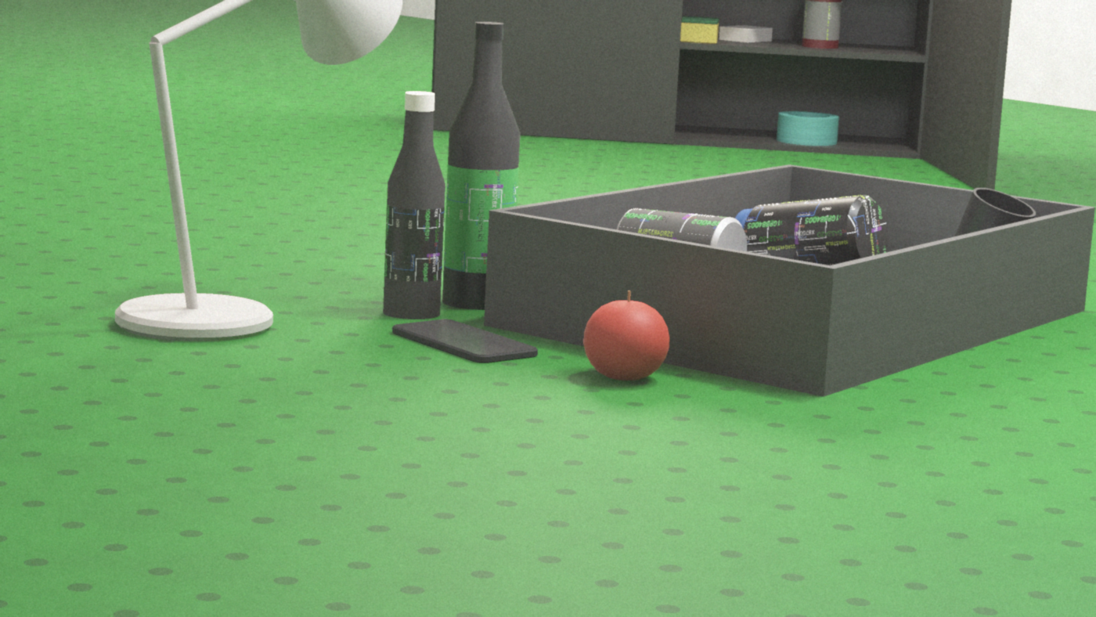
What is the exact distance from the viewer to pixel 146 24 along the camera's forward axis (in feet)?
19.063

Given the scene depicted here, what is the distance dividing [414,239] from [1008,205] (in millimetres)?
701

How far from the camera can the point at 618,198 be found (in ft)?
7.681

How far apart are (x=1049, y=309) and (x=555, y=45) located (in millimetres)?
1559

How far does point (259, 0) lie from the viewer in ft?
23.081

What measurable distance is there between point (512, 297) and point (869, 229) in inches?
14.42

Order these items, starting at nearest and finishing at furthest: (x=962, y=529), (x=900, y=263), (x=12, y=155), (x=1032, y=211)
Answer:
(x=962, y=529) < (x=900, y=263) < (x=1032, y=211) < (x=12, y=155)

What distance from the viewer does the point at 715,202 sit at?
8.221ft

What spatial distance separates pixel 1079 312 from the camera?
7.969ft

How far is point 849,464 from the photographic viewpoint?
1.740 meters

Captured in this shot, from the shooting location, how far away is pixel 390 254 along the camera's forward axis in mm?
2208

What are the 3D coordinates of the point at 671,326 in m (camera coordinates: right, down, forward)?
(0.119, 0.017, 2.059)

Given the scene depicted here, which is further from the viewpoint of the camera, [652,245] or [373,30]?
[373,30]

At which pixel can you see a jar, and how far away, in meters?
[816,229], 2.144 meters

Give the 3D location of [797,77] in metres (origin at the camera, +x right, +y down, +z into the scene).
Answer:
(0.462, -0.427, 3.958)

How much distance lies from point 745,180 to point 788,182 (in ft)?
0.339

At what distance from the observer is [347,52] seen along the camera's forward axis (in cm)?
221.9

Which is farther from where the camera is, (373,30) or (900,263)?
(373,30)
